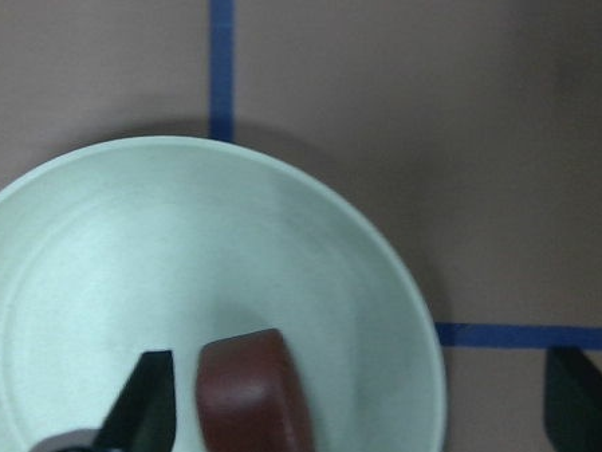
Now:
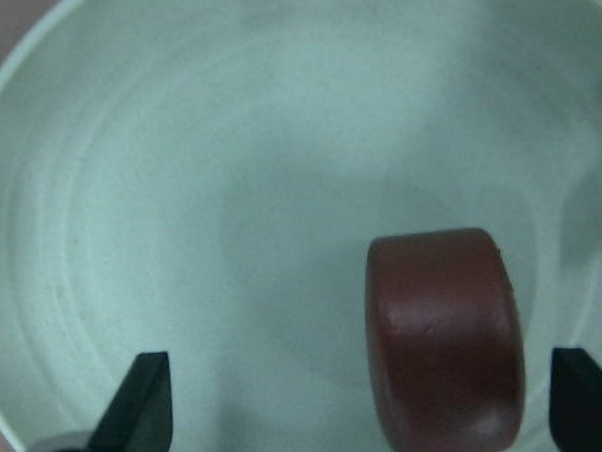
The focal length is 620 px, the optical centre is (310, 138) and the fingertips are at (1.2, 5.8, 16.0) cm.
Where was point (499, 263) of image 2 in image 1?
[283, 351]
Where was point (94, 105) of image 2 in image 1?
[13, 268]
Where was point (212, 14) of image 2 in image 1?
[84, 202]
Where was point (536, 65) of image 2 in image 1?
[297, 214]
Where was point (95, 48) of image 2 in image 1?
[10, 232]
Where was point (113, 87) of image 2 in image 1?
[25, 255]
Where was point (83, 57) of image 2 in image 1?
[2, 238]
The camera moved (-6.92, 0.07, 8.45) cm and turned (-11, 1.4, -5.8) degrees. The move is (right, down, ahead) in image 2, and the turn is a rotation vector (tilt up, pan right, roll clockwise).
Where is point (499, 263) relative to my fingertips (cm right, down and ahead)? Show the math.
In image 1: (283, 351)
Lens distortion: small
Corrected for the turn = (283, 351) rotated by (11, -1.4, 5.8) degrees = (255, 221)
Disparity in x = 255 - 499 = -244 px
Pixels from centre = 255 - 310 = -55 px
Depth = (focal length · move right - pixels from centre · move ahead) / disparity = (620 · (-6.92) - (-55) · 8.45) / (-244) = (-4290.4 - (-464.75)) / (-244) = -3825.65 / (-244) = 15.7 cm
Right of the camera = (x - centre x) · depth / focal length = (499 - 310) · 15.7 / 620 = 4.8 cm
Down from the camera = (y - centre y) · depth / focal length = (263 - 138) · 15.7 / 620 = 3.2 cm
Offset = (right, down, depth) - fingertips = (4.8, 3.2, 15.7) - (1.2, 5.8, 16.0) = (3.6, -2.6, -0.3) cm
Between the fingers? no
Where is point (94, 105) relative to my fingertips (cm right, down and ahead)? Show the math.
In image 1: (13, 268)
Lens distortion: small
Corrected for the turn = (13, 268) rotated by (11, -1.4, 5.8) degrees = (-6, 117)
Disparity in x = -6 - 94 = -100 px
Pixels from centre = -6 - 310 = -316 px
Depth = (focal length · move right - pixels from centre · move ahead) / disparity = (620 · (-6.92) - (-316) · 8.45) / (-100) = (-4290.4 - (-2670.2)) / (-100) = -1620.2 / (-100) = 16.2 cm
Right of the camera = (x - centre x) · depth / focal length = (94 - 310) · 16.2 / 620 = -5.6 cm
Down from the camera = (y - centre y) · depth / focal length = (105 - 138) · 16.2 / 620 = -0.9 cm
Offset = (right, down, depth) - fingertips = (-5.6, -0.9, 16.2) - (1.2, 5.8, 16.0) = (-6.8, -6.7, 0.2) cm
Between the fingers? no
